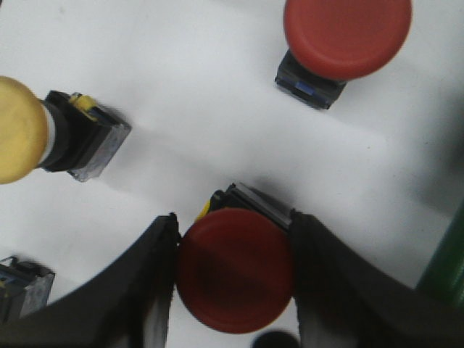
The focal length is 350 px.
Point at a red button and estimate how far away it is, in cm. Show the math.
Pixel: (235, 264)
Edge pixels: (234, 209), (234, 333)
Size in pixels = 333 − 209 = 124 px
Actual size ≈ 3.8 cm
Depth = focal length × actual size / size in pixels = 350 × 3.8 / 124 = 10.7 cm
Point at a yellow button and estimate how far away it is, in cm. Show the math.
Pixel: (23, 119)
Edge pixels: (23, 85), (23, 176)
Size in pixels = 176 − 85 = 91 px
Actual size ≈ 3.2 cm
Depth = focal length × actual size / size in pixels = 350 × 3.2 / 91 = 12.3 cm
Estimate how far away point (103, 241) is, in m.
0.200
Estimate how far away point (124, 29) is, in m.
0.195
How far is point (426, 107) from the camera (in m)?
0.180
